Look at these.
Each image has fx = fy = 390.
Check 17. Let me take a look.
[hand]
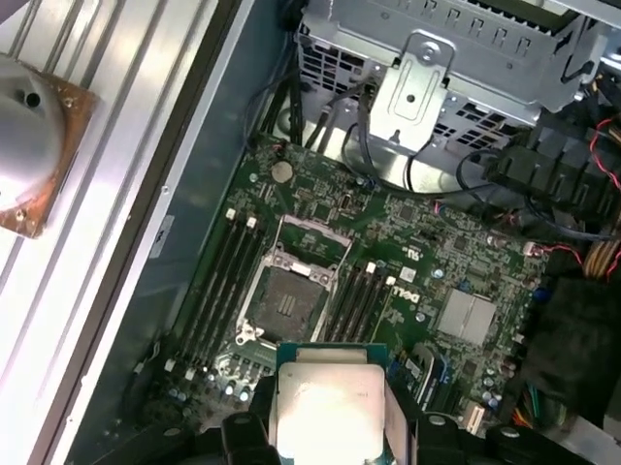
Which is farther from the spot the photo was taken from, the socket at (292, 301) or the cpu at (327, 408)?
socket
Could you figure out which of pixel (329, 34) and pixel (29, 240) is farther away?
pixel (29, 240)
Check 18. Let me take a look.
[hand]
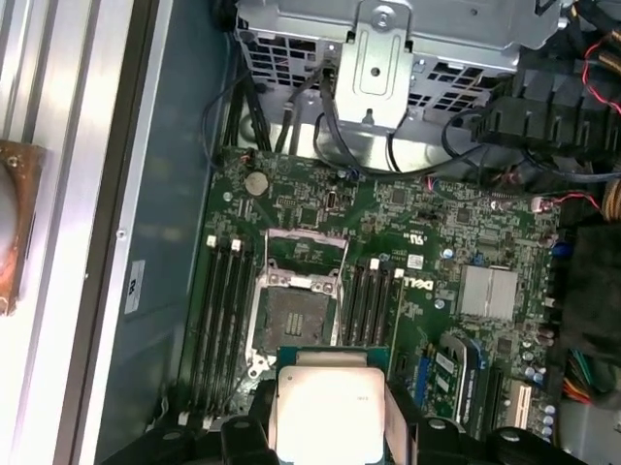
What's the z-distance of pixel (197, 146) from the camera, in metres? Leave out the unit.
0.292
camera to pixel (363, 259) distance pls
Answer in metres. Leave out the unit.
0.314
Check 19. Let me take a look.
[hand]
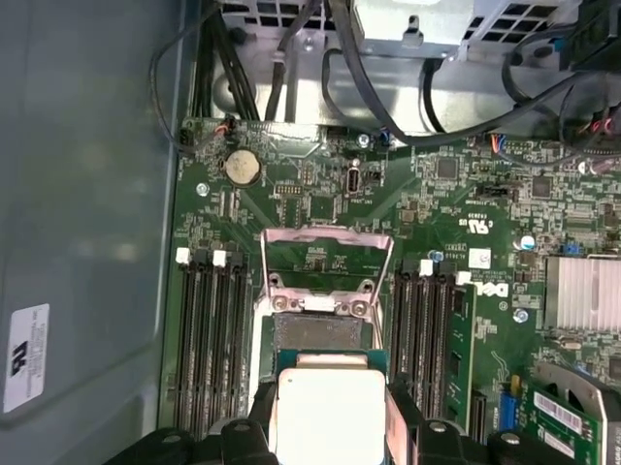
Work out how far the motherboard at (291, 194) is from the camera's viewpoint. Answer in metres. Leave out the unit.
0.232
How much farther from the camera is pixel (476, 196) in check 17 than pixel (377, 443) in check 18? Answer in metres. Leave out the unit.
0.203
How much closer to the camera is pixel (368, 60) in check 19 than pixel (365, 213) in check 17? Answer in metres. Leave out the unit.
0.115
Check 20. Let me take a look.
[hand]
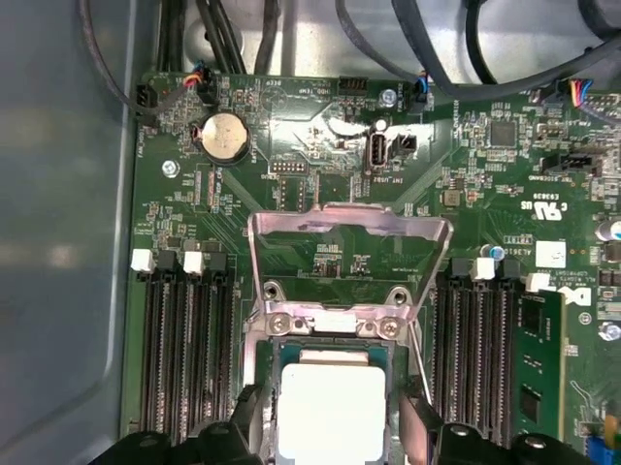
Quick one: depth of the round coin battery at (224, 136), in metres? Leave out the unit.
0.165
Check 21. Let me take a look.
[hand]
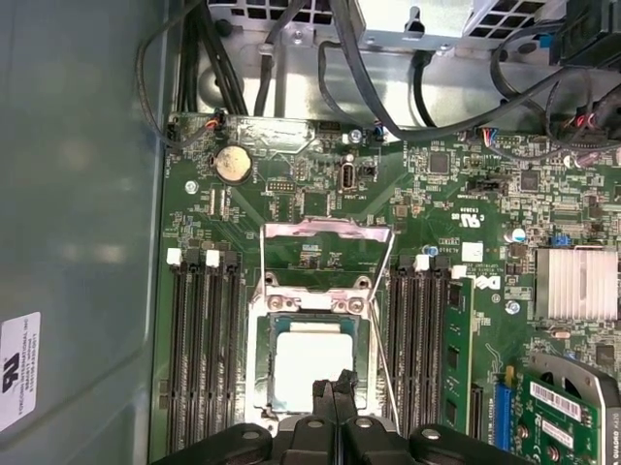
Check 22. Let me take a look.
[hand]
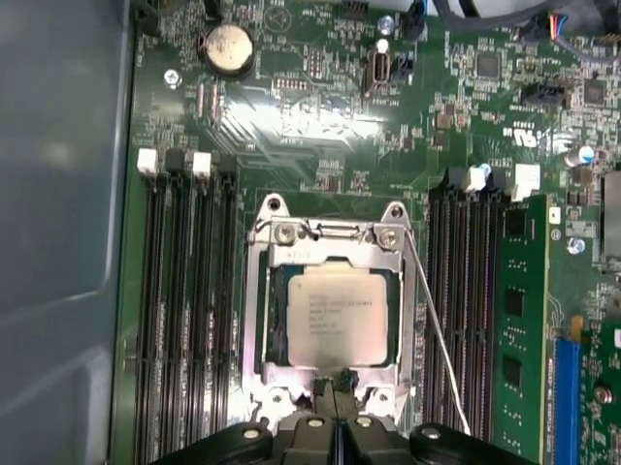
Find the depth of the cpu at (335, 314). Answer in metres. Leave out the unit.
0.164
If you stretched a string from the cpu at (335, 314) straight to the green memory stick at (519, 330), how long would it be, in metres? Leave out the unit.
0.078
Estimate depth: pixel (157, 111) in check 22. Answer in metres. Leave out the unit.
0.165
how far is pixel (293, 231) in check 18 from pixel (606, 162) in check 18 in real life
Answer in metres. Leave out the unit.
0.240
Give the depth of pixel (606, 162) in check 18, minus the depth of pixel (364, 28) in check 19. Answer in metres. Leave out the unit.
0.124
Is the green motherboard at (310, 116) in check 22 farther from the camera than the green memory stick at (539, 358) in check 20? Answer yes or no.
Yes
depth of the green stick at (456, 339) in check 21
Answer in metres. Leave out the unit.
0.210
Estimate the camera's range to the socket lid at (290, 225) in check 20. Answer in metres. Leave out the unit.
0.168
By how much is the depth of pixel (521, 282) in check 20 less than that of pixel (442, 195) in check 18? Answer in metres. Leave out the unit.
0.177
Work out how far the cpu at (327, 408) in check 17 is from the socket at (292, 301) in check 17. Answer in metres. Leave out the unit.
0.210
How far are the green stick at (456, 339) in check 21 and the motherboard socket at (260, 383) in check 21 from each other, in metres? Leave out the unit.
0.113
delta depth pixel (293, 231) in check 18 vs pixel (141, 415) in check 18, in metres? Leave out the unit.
0.059
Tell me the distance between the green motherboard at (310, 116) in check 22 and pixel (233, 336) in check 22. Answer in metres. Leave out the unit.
0.103
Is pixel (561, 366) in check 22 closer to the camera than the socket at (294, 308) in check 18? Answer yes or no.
Yes
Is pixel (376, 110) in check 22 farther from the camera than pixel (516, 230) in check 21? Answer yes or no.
No
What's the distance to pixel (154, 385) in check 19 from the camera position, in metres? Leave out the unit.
0.224
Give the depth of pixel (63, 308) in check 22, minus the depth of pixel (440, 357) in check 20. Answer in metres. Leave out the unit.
-0.043
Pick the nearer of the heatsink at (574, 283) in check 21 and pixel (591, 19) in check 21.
pixel (591, 19) in check 21
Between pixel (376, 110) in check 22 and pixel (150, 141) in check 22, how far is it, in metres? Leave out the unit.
0.102
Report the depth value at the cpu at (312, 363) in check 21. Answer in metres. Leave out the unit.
0.216
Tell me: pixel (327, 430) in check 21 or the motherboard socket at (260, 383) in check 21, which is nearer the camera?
pixel (327, 430) in check 21
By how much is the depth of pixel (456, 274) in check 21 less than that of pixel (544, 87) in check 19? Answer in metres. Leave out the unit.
0.036
